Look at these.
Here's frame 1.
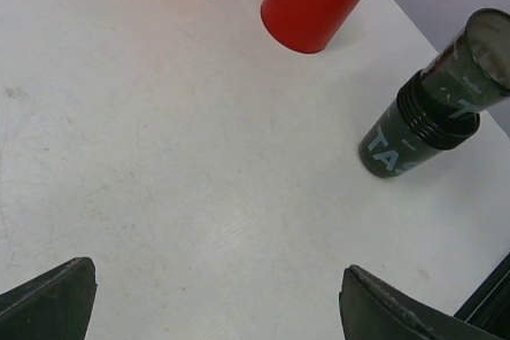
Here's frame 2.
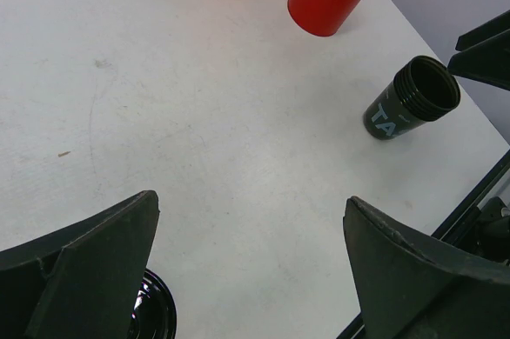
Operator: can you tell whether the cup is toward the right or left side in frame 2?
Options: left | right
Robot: right
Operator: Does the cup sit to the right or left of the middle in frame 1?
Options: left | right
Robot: right
